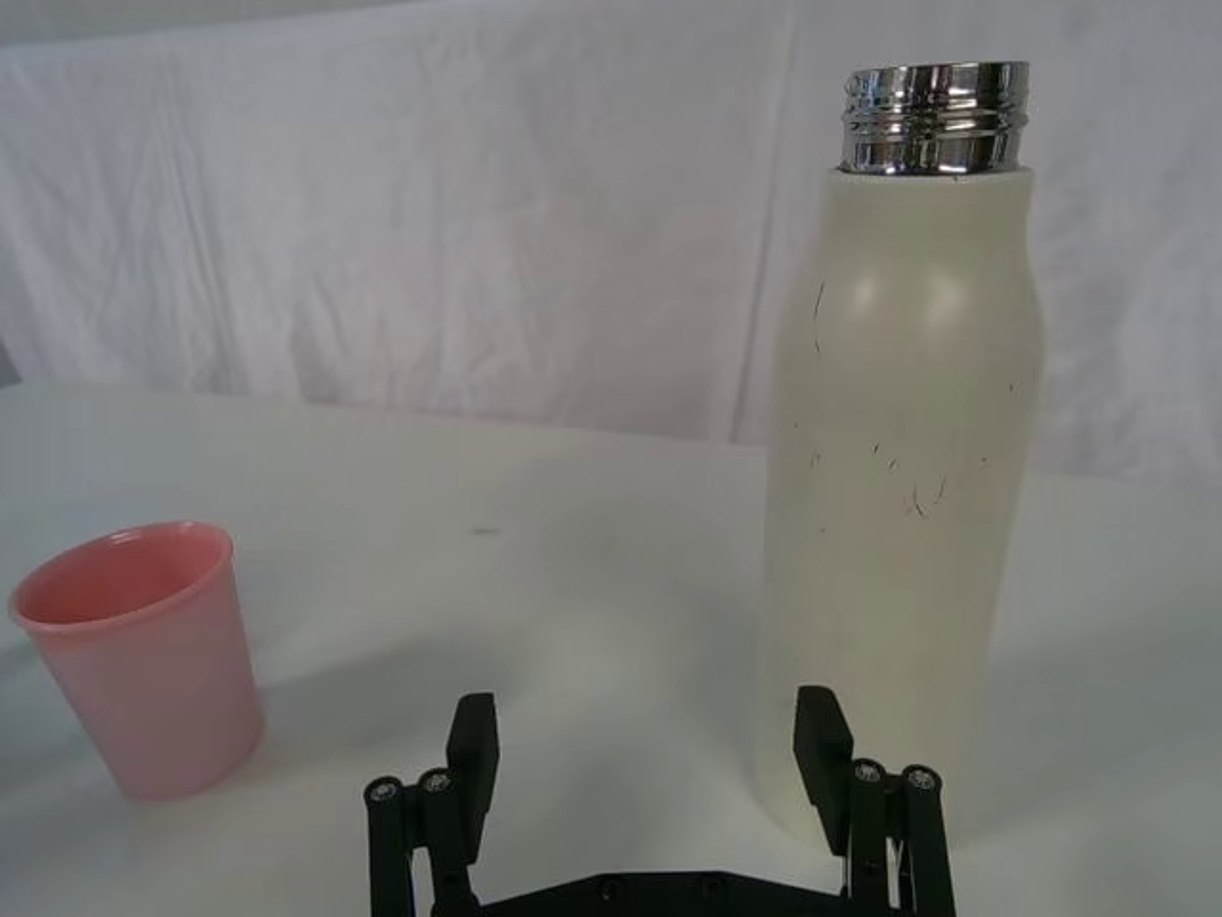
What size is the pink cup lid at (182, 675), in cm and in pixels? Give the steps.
True span ~ 10.0 cm
Opposite edges: (98, 539), (238, 766)
Apparent span = sqrt((238 - 98)**2 + (766 - 539)**2) = 267 px
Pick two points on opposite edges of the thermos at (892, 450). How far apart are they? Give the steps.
True span ~ 6.4 cm
Opposite edges: (770, 439), (1025, 462)
Apparent span = sqrt((1025 - 770)**2 + (462 - 439)**2) = 256 px
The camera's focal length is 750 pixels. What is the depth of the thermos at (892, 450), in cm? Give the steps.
Distance from the camera = focal length * true span / apparent span = 750 * 6.4 / 256 = 18.8 cm
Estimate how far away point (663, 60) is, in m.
0.515
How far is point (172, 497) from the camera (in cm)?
50.8
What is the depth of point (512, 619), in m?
0.364
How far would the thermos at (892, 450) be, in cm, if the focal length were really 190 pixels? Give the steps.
Distance from the camera = focal length * true span / apparent span = 190 * 6.4 / 256 = 4.8 cm
